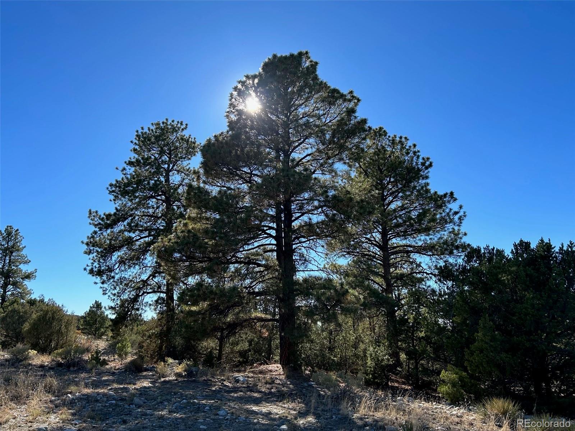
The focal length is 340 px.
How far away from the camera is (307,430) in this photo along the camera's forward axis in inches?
239

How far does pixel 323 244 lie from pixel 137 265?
9.91 m

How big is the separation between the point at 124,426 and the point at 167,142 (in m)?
15.8

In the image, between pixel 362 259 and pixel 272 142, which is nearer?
pixel 272 142

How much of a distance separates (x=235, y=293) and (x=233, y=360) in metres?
7.85

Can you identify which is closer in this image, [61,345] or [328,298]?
[328,298]

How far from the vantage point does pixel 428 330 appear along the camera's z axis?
1205cm

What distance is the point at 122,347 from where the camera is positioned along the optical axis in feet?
52.9

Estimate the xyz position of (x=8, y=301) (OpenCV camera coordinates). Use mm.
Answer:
(-24048, 7417, 29609)

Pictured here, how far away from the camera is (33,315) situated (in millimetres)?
17156

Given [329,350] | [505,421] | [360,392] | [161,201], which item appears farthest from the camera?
[161,201]

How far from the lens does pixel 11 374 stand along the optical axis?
1002cm

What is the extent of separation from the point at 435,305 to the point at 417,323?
1.60 m

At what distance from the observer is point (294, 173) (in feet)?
37.0

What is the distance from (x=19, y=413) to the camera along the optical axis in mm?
6441

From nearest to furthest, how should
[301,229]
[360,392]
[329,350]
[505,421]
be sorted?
[505,421] → [360,392] → [301,229] → [329,350]

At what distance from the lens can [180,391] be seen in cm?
888

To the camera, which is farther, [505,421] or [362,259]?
[362,259]

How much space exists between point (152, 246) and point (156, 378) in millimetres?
4678

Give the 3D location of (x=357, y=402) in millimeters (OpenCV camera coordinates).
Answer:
(1671, 4496, 8258)

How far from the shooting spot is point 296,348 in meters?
12.8

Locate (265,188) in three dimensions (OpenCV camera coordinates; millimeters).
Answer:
(-750, -918, 11469)

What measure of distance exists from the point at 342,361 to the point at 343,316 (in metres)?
4.90
